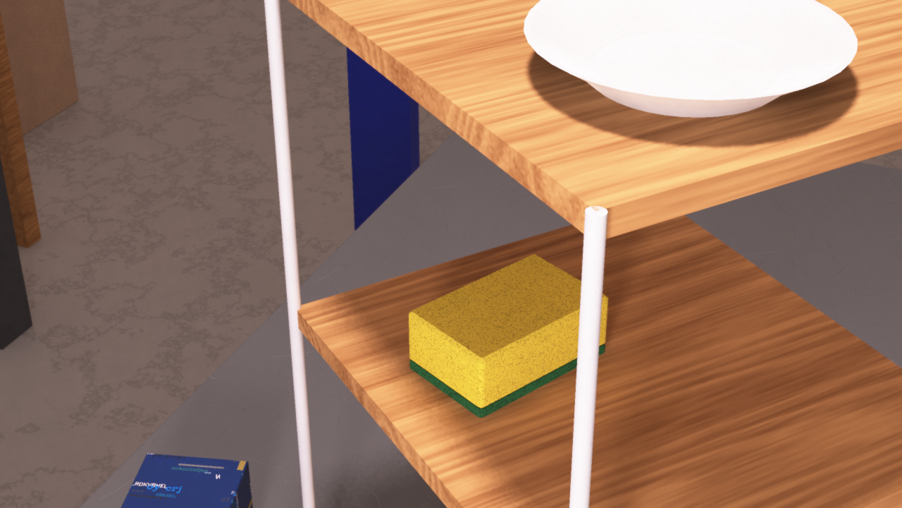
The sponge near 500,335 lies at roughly 77.6 centimetres from the camera.
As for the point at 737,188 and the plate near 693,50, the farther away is the plate near 693,50.
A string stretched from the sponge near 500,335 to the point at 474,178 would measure 75.0 centimetres.
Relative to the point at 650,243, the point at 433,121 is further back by 282.9 centimetres.
